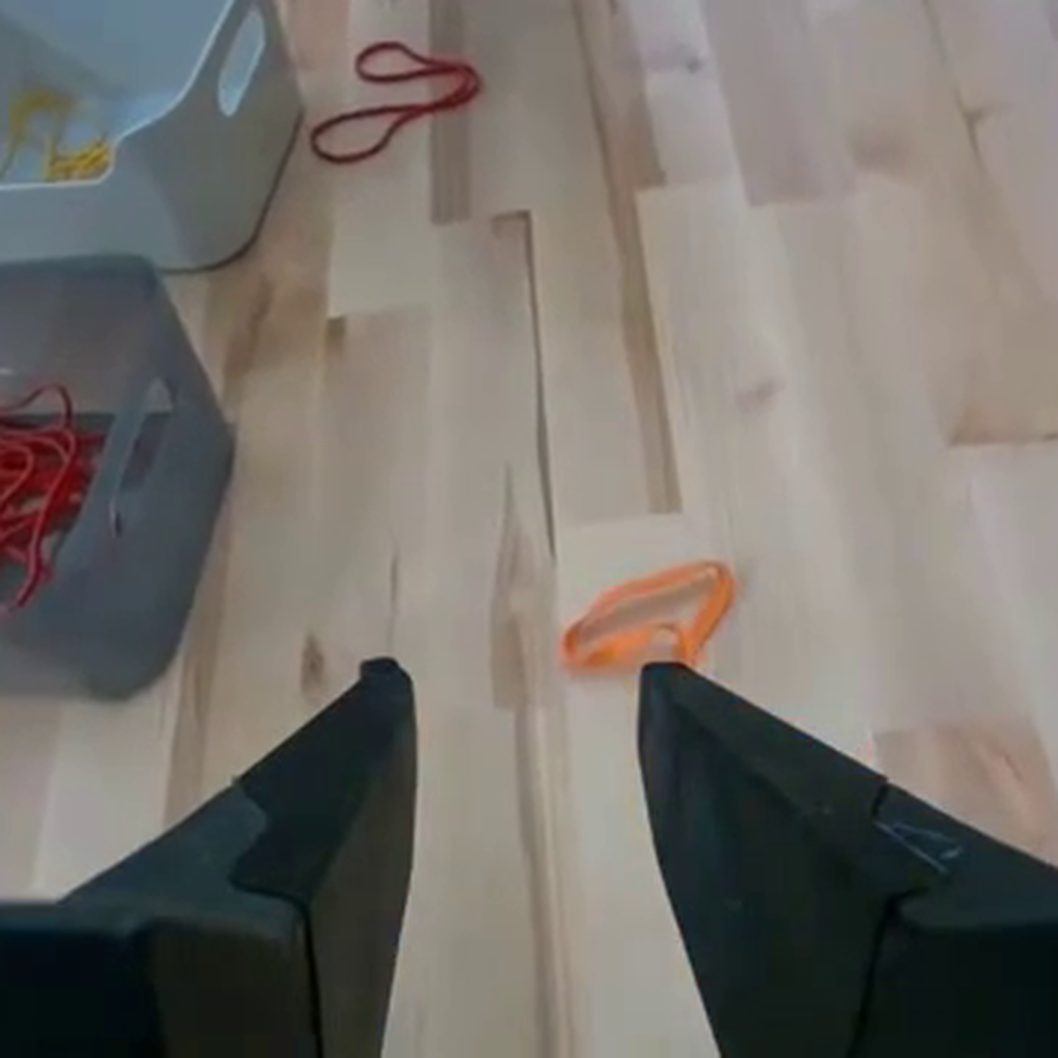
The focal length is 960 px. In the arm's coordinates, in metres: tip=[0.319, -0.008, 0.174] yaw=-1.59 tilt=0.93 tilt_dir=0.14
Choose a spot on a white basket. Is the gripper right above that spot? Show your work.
White basket: pixel (214, 99)
Going straight down, the gripper lands at: (620, 955)
Offset right in the image ≈ -0.126 m
Offset up in the image ≈ 0.310 m
Image right, in the arm's axes = (cos(yaw), sin(yaw)) = (cos(-1.59), sin(-1.59)) = (-0.019, -1.000)
Image up, in the arm's axes = (-sin(yaw), cos(yaw)) = (1.000, -0.019)
Move = offset right × image right + offset up × image up = -0.126 × (-0.019, -1.000) + 0.310 × (1.000, -0.019) = (0.312, 0.120) m
Goal = tip + move = (0.319, -0.008) + (0.312, 0.120) = (0.631, 0.112) m
Length of the move = √(0.312² + 0.120²) = 0.334 m
Lined up (within 0.02 m)? 0.334 ≥ 0.02, so no
